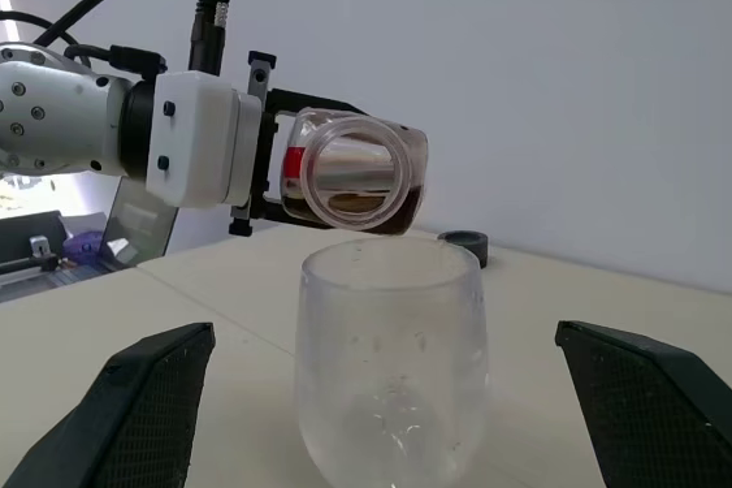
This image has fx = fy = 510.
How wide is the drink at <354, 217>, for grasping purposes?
5.3 cm
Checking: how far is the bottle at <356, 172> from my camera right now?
18.7 cm
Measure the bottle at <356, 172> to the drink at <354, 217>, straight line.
1.7 cm
